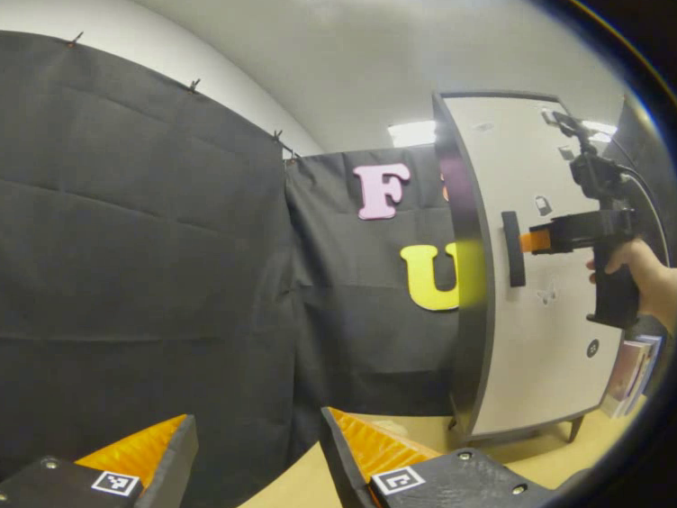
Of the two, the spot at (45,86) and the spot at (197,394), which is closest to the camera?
the spot at (45,86)

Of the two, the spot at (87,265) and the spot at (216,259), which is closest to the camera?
the spot at (87,265)

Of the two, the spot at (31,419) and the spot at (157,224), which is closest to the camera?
the spot at (31,419)

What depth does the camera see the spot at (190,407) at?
approximately 33.1 cm

